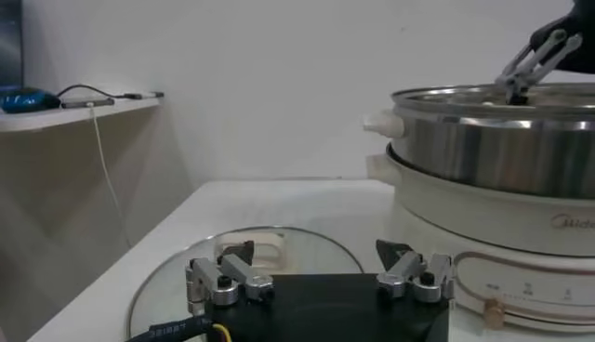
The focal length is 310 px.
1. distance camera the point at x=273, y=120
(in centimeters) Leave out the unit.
71.1
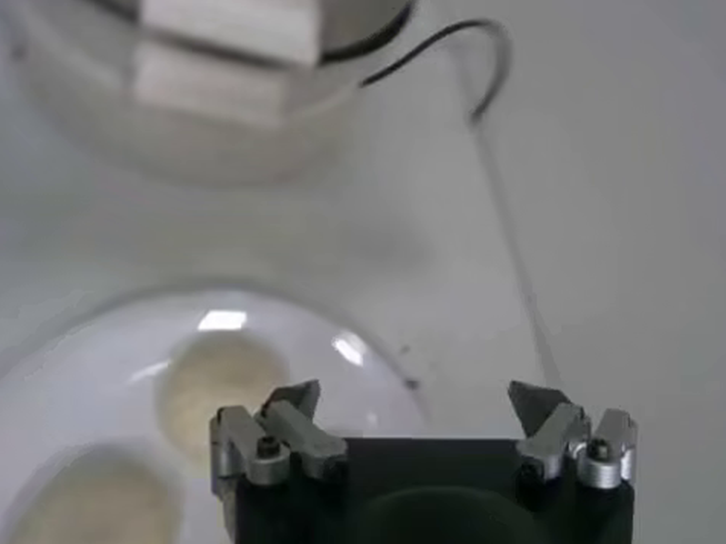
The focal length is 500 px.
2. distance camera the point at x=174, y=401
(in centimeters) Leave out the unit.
31.9
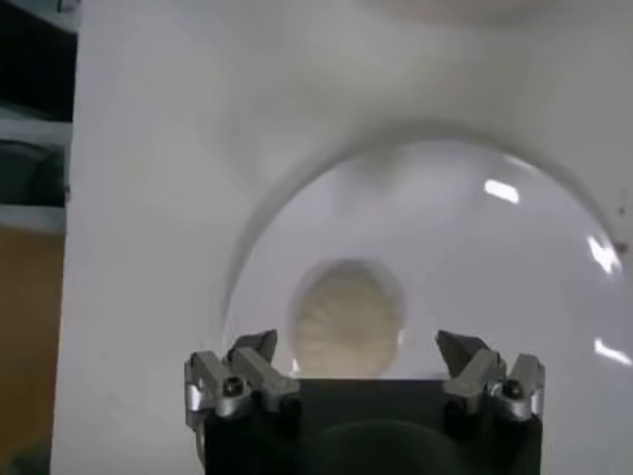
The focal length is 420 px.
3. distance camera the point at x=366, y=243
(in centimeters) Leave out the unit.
31.5
